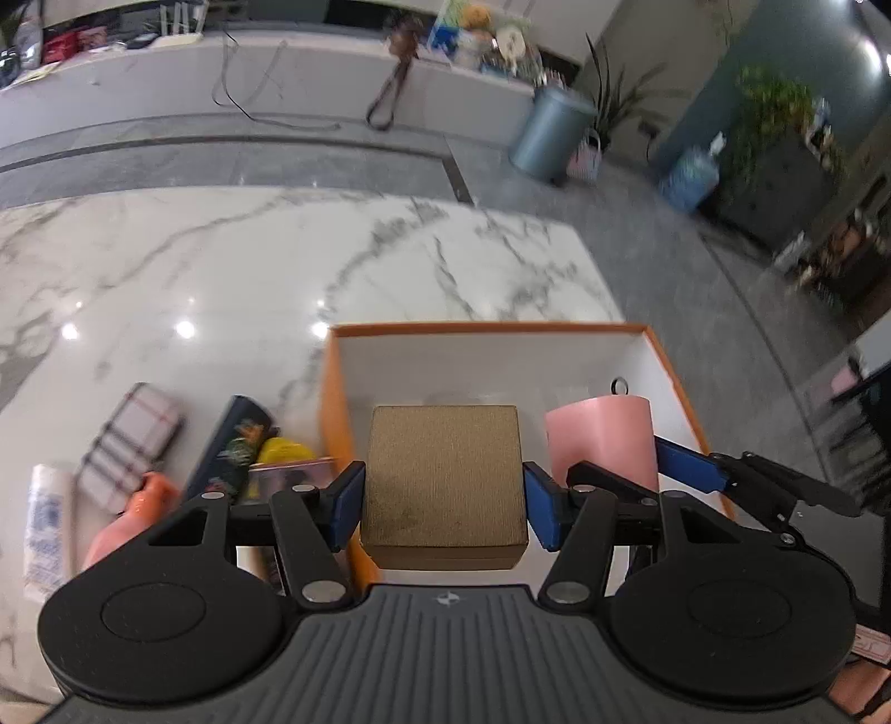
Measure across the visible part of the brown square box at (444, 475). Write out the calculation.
Physical span ≈ 6.2 cm
Opposite edges: (444, 405), (444, 571)
Span in pixels = 571 - 405 = 166 px
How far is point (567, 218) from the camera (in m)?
1.50
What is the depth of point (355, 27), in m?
1.28
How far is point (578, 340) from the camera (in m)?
0.35
